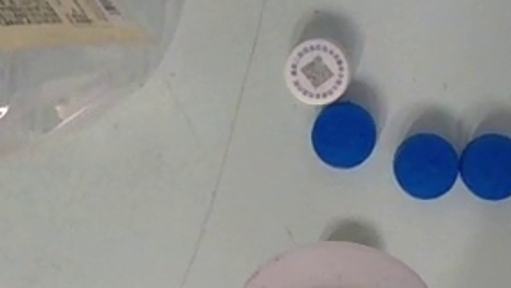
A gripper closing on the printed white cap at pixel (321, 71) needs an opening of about 2.9 centimeters.
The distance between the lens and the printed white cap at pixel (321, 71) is 34.7 centimeters.
